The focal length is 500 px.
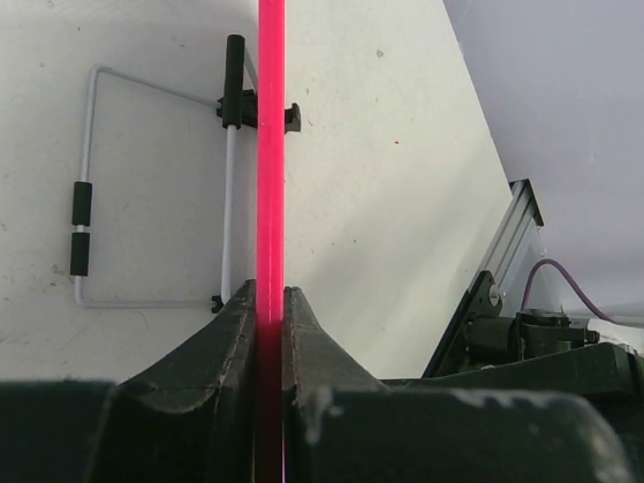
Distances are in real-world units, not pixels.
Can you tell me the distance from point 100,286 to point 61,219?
1.86 inches

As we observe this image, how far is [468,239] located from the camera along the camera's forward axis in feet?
2.222

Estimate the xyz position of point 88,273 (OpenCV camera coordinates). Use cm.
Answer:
(-14.3, 2.0, 29.7)

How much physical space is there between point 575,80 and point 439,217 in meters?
0.274

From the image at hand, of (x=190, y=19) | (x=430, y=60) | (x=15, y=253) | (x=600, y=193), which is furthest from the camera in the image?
(x=600, y=193)

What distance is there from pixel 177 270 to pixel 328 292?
0.536 ft

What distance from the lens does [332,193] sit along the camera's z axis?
1.548ft

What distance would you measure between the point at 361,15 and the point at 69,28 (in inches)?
12.29

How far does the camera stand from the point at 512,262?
2.521 ft

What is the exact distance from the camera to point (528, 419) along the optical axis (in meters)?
0.033

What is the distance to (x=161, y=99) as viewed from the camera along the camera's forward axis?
0.339 meters

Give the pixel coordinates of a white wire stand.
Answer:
(151, 186)

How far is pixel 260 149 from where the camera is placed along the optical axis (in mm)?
113

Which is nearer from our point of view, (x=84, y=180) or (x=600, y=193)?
(x=84, y=180)

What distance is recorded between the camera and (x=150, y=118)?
0.332 m

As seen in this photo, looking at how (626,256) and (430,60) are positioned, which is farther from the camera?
(626,256)

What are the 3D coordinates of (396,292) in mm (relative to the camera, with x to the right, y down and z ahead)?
(80, 55, 547)

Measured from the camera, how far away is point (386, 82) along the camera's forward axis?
0.544 m
